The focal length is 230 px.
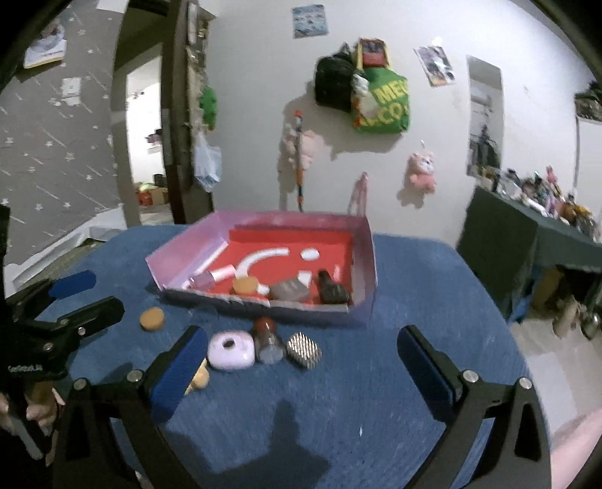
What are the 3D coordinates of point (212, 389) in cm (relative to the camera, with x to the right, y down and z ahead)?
(-8.9, 12.9, 19.3)

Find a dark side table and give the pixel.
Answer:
(527, 241)

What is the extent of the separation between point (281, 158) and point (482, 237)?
4.461 feet

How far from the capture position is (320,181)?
1386 millimetres

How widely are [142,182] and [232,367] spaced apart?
5210 millimetres

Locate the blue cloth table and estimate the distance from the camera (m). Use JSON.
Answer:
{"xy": [414, 286], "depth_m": 0.336}

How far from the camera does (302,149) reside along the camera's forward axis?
1.21 metres

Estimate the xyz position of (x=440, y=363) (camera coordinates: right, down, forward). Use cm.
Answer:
(5.3, 3.9, 7.0)

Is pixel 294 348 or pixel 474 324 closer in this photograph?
pixel 294 348

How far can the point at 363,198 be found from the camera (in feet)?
4.43

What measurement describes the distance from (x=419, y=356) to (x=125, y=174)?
2.74m

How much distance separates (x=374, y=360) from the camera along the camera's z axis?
0.22m

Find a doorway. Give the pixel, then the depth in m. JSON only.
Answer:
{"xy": [147, 151], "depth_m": 3.535}

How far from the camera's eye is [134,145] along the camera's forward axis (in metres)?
3.46

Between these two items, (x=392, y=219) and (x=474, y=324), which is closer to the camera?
(x=474, y=324)

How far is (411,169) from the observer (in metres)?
1.22

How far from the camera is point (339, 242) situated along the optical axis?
43.7cm

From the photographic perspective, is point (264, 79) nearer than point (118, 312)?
No

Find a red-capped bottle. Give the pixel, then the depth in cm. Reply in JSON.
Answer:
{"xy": [267, 339], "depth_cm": 22.7}

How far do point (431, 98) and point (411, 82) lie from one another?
0.16m

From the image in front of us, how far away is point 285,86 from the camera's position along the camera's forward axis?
1108 millimetres
